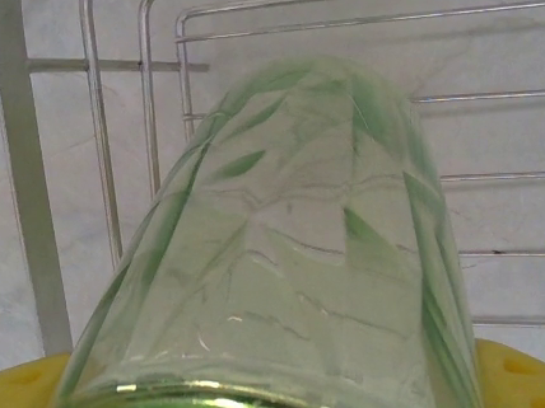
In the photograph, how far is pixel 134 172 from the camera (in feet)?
0.780

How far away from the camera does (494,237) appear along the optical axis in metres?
0.218

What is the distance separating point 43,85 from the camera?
23.5cm

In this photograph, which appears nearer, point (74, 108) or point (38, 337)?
point (74, 108)

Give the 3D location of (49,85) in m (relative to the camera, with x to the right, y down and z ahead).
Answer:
(-0.107, -0.057, 0.235)

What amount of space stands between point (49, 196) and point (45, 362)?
0.183 metres

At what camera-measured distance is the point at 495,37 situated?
7.83 inches

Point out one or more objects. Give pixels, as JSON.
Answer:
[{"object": "held green cup", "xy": [289, 291]}]

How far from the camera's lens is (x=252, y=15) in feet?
0.695

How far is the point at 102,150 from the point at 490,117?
17.4cm

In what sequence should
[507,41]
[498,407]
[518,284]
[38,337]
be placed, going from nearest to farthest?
[498,407], [507,41], [518,284], [38,337]

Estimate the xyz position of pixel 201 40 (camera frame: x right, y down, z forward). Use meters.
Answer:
(-0.031, -0.072, 0.218)

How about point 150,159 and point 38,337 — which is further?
point 38,337

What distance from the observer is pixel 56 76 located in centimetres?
23.3

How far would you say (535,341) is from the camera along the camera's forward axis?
22.6cm

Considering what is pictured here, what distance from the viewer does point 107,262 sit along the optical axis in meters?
0.252

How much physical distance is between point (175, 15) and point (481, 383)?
0.632 ft
